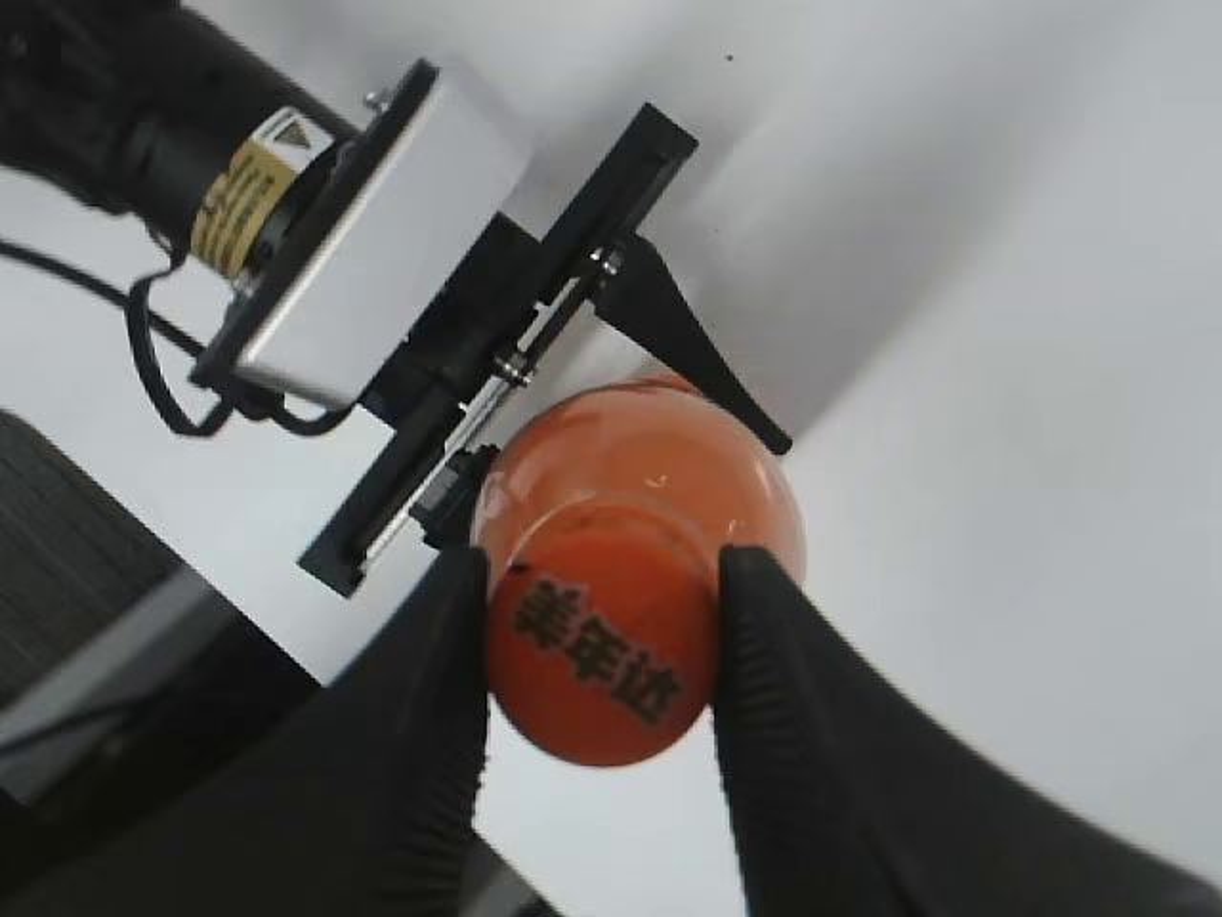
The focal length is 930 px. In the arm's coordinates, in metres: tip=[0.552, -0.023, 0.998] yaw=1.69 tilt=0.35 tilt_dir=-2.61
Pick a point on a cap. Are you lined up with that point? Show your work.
Cap: at (600, 640)
Spot straight below the gripper: (606, 622)
Error right in the image ~ 0.001 m
Error up in the image ~ 0.002 m
Image right, in the arm's axes = (cos(yaw), sin(yaw)) = (cos(1.69), sin(1.69)) = (-0.119, 0.993)
Image up, in the arm's axes = (-sin(yaw), cos(yaw)) = (-0.993, -0.119)
Move = error right * image right + error up * image up = 0.001 * (-0.119, 0.993) + 0.002 * (-0.993, -0.119) = (-0.002, 0.001) m
Target = tip + move = (0.552, -0.023) + (-0.002, 0.001) = (0.550, -0.022) m
Length of the move = sqrt((-0.002)**2 + 0.001**2) = 0.002 m
Lined up (within 0.02 m)? 0.002 < 0.02, so yes
